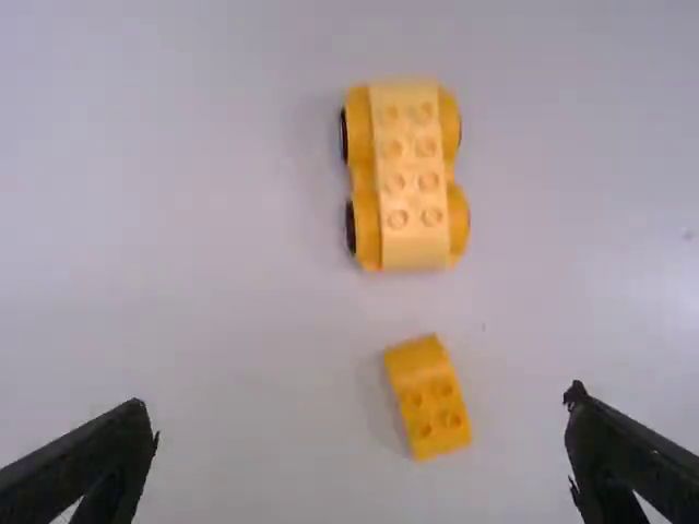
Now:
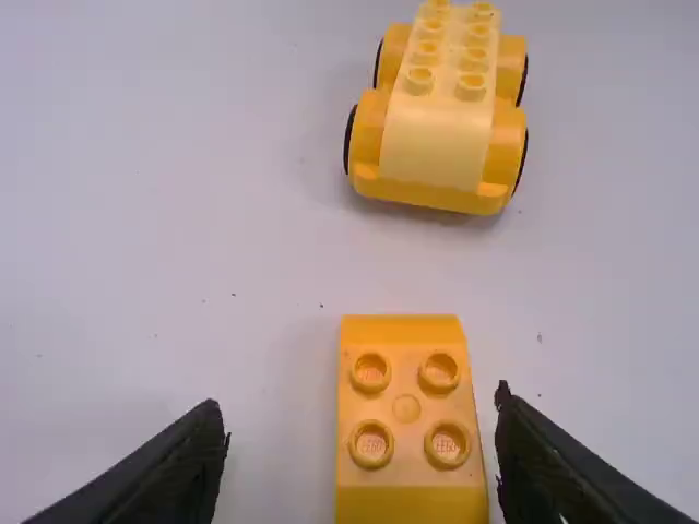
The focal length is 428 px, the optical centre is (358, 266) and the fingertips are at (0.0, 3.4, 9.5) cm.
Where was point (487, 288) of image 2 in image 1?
[450, 305]
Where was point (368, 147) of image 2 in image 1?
[371, 248]
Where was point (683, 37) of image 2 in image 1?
out of view
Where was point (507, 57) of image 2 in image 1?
[446, 128]
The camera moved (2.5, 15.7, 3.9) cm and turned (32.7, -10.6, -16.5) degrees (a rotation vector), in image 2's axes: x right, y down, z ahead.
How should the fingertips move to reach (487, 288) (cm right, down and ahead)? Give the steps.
Match in image 1: (450, 305)
Lens distortion: small
Corrected for the turn = (450, 305) rotated by (-32.7, 10.6, 16.5) degrees = (515, 663)
Parallax in y = 663 - 288 = 375 px
Pixels from centre = 663 - 266 = 397 px
Depth = (focal length * move down - pixels from centre * move ahead) / parallax = (428 * 15.7 - 397 * 3.9) / 375 = (6719.6 - 1548.3) / 375 = 5171.3 / 375 = 13.8 cm
Right of the camera = (x - centre x) * depth / focal length = (487 - 358) * 13.8 / 428 = 4.2 cm
Down from the camera = (y - centre y) * depth / focal length = (288 - 266) * 13.8 / 428 = 0.7 cm
Offset = (right, down, depth) - fingertips = (4.2, 0.7, 13.8) - (0.0, 3.4, 9.5) = (4.2, -2.7, 4.3) cm
Between the fingers? no
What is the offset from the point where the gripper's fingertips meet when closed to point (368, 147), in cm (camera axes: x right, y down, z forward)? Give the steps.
Match in image 1: (371, 248)
Lens distortion: small
Corrected for the turn = (371, 248) rotated by (-32.7, 10.6, 16.5) degrees = (427, 535)
Parallax in y = 535 - 147 = 388 px
Pixels from centre = 535 - 266 = 269 px
Depth = (focal length * move down - pixels from centre * move ahead) / parallax = (428 * 15.7 - 269 * 3.9) / 388 = (6719.6 - 1049.1) / 388 = 5670.5 / 388 = 14.6 cm
Right of the camera = (x - centre x) * depth / focal length = (368 - 358) * 14.6 / 428 = 0.3 cm
Down from the camera = (y - centre y) * depth / focal length = (147 - 266) * 14.6 / 428 = -4.1 cm
Offset = (right, down, depth) - fingertips = (0.3, -4.1, 14.6) - (0.0, 3.4, 9.5) = (0.3, -7.5, 5.1) cm
Between the fingers? no
